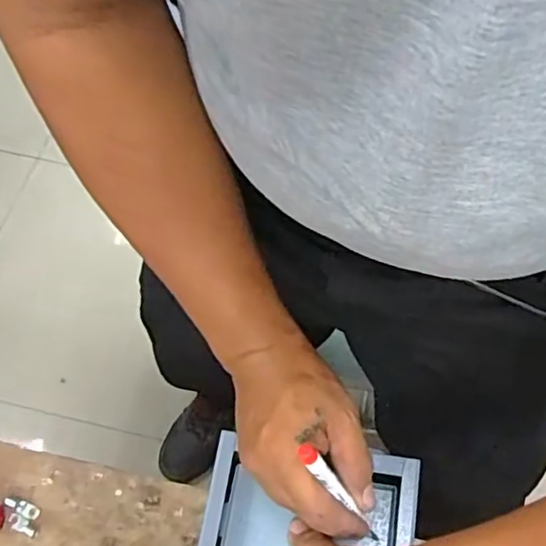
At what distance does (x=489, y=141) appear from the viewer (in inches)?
8.88

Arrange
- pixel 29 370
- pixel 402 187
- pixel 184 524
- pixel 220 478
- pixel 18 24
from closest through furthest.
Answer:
pixel 402 187 < pixel 18 24 < pixel 220 478 < pixel 184 524 < pixel 29 370

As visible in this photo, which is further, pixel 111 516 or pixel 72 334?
pixel 72 334

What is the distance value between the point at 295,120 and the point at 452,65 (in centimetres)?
9.5

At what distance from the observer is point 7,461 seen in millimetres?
566

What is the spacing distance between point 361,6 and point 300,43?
0.106ft

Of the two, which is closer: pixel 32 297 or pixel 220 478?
pixel 220 478

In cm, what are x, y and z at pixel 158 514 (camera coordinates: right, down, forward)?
(-9.9, 21.2, 53.2)

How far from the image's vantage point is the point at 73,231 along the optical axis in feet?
4.81

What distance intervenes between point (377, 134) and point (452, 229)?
0.175ft

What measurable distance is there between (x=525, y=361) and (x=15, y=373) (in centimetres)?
111.5

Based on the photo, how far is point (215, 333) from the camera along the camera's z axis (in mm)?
422

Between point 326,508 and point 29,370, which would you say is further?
point 29,370

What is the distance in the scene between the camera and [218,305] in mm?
407

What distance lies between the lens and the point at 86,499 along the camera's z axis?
0.54 m

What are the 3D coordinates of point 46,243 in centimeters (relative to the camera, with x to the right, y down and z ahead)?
(-50.0, -5.4, 147.0)

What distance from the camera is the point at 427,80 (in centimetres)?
21.6

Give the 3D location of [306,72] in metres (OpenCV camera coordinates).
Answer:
(0.014, -0.076, 0.256)

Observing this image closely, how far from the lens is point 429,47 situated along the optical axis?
212 mm

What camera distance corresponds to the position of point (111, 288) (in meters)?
1.40

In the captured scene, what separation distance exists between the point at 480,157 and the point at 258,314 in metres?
0.21

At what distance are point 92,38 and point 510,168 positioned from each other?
232 mm

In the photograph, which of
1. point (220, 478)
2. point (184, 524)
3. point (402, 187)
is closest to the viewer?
point (402, 187)
